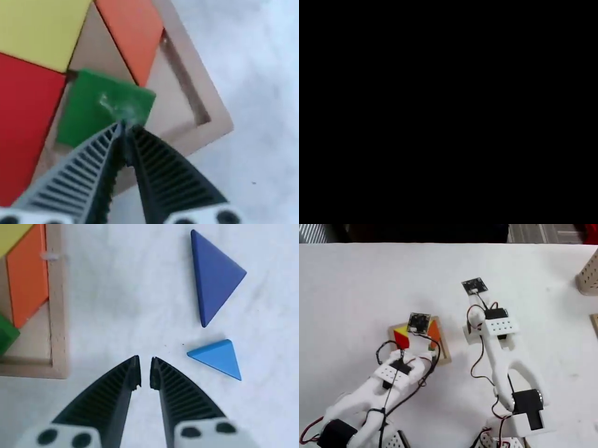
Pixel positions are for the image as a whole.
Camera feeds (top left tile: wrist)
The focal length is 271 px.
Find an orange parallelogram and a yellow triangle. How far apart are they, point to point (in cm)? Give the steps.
Orange parallelogram: pixel (129, 15), depth ~ 12.8 cm
Yellow triangle: pixel (33, 11), depth ~ 12.3 cm
Offset across the image ~ 4.3 cm
Depth offset = 12.8 - 12.3 = 0.5 cm
Distance = sqrt(offset across the image**2 + depth offset**2) = sqrt(4.3**2 + 0.5**2) = 4.3 cm
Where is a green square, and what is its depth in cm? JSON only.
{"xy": [102, 108], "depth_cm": 12.2}
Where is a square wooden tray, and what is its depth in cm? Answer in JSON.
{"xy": [189, 87], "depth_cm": 13.5}
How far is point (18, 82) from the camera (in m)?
0.12
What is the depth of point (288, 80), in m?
0.15
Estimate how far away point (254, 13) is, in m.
0.15
